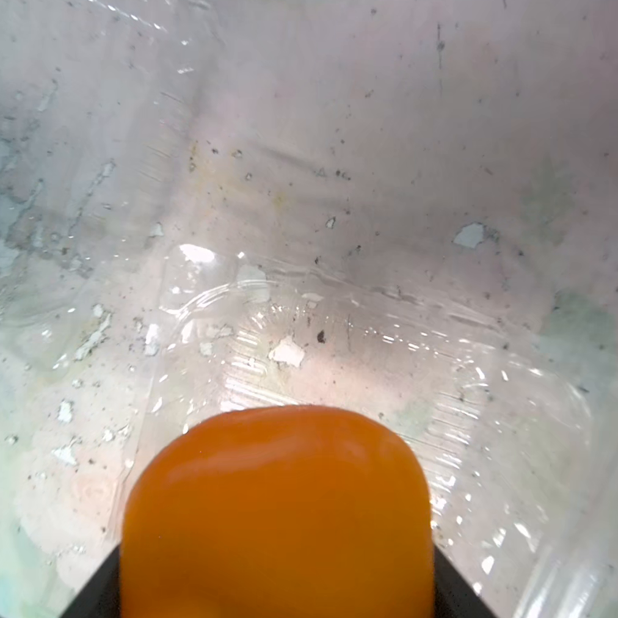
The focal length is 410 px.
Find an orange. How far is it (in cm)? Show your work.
Position in the image: (275, 574)
Edge pixels: (122, 540), (430, 540)
Span in pixels = 430 - 122 = 308 px
Real span ~ 5.5 cm
Distance = focal length * real span / span in pixels = 410 * 5.5 / 308 = 7.3 cm
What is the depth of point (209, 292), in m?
0.206
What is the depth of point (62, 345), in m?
0.226
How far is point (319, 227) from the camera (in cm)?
19.1
